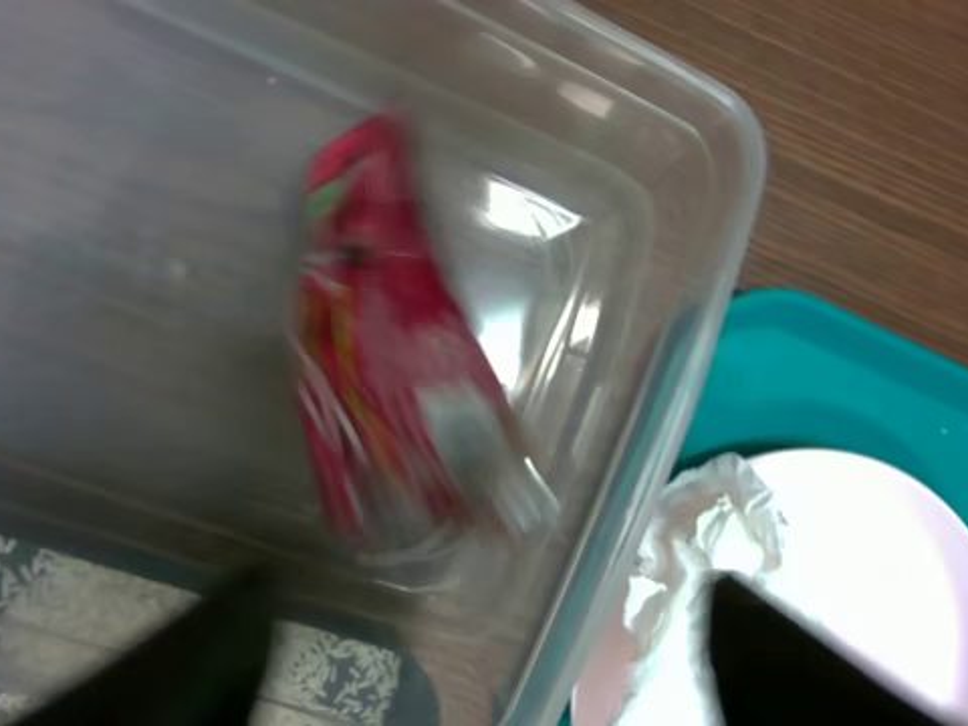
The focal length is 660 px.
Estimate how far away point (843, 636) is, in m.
0.28
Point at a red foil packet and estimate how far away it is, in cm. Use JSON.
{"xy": [384, 345], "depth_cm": 22.1}
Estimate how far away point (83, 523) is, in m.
0.23
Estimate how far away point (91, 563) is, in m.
0.23
